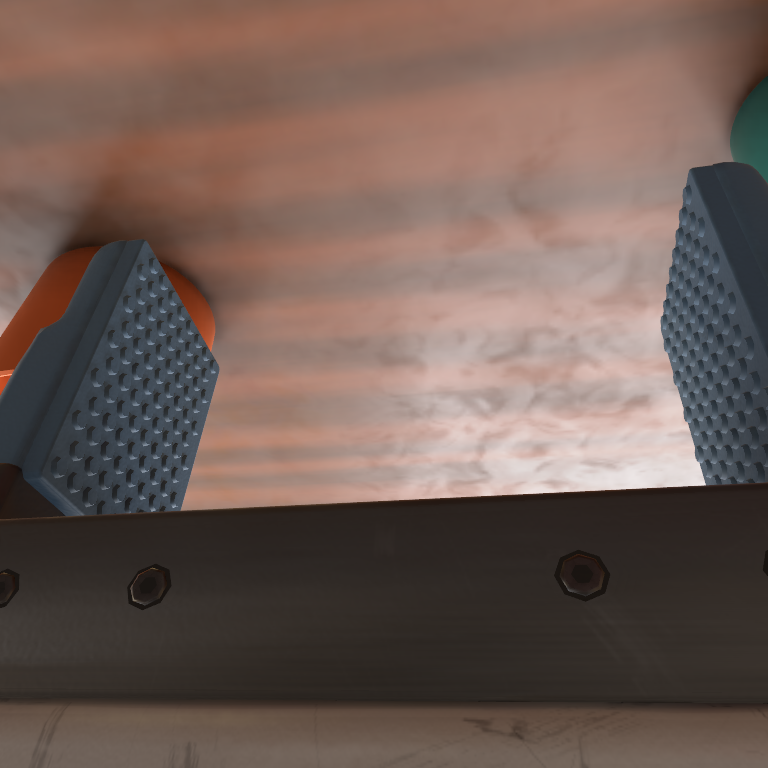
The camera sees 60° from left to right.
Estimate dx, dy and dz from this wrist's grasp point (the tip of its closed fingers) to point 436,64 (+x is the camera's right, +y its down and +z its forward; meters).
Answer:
(0.014, -0.101, 0.121)

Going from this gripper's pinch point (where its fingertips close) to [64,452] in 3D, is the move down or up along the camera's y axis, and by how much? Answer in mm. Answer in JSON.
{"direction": "down", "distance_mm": 29}

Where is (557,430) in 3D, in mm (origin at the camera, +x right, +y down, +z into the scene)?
(111, 30, 426)

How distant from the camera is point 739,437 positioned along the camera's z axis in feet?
0.31

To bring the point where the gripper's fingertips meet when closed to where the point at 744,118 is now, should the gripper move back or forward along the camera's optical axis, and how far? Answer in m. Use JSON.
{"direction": "forward", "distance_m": 0.121}

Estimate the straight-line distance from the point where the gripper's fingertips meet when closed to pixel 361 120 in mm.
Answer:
166

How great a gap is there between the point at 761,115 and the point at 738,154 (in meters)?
0.02

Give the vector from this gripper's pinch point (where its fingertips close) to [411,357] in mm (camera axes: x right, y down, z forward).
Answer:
(10, 4, 250)

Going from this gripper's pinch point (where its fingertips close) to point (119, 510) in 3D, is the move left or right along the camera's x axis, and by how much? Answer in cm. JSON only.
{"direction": "left", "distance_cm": 4.9}

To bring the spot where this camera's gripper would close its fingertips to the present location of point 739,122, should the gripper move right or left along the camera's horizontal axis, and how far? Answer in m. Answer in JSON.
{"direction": "right", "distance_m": 0.130}

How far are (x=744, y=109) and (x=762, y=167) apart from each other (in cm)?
3.5

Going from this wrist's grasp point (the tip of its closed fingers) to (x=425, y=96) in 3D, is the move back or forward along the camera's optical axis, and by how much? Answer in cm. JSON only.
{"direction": "forward", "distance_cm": 13.1}

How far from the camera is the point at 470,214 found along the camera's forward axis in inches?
11.91

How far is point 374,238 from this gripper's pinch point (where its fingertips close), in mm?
193

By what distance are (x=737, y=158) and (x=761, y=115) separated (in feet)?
0.06

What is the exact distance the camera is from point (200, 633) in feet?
0.21

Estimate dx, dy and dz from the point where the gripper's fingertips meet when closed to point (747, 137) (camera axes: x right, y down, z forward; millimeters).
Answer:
(129, -72, 116)

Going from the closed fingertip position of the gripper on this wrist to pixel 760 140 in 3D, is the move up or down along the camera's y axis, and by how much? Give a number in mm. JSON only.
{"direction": "up", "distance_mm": 67}

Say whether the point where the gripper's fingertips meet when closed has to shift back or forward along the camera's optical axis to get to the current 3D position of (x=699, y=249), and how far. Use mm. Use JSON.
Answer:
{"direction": "back", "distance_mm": 25}

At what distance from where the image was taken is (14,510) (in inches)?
3.54
